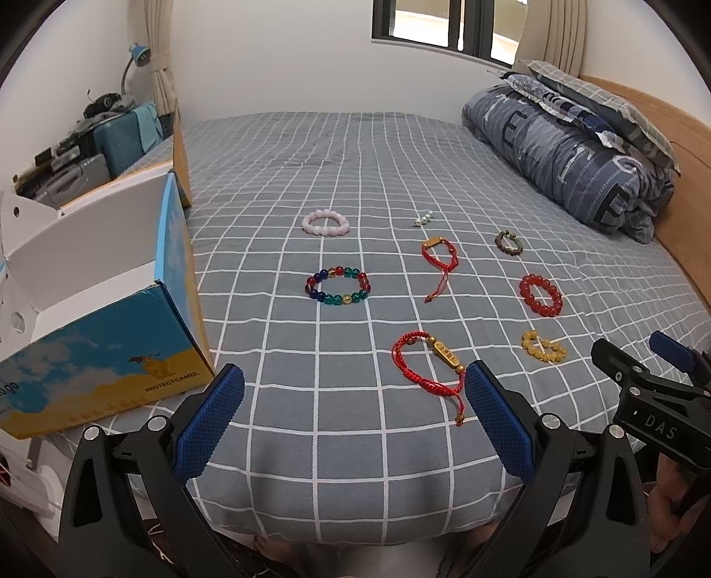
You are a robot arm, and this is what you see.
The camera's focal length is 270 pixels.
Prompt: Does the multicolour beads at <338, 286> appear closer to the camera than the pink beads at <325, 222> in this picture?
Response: Yep

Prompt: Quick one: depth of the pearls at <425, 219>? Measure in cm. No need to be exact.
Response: 42 cm

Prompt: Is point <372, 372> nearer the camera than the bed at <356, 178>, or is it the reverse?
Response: Point <372, 372>

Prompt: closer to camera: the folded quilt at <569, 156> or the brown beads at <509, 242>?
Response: The brown beads

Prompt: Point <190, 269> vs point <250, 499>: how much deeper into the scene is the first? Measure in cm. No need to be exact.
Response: 14 cm

